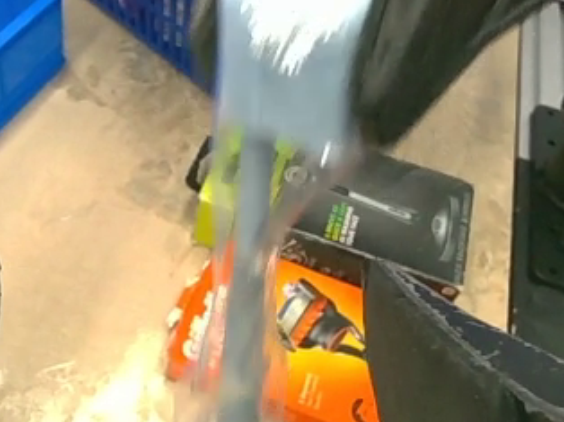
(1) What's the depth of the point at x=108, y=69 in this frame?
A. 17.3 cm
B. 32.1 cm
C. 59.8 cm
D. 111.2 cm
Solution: C.
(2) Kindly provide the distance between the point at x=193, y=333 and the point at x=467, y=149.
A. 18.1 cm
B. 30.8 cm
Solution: B.
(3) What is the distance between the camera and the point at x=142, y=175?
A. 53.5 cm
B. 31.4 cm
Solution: A.
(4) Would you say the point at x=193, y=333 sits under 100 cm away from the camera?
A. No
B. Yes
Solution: B.
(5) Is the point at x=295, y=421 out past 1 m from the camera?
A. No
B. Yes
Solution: A.
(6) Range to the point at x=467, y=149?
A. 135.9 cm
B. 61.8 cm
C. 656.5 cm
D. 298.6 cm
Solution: B.
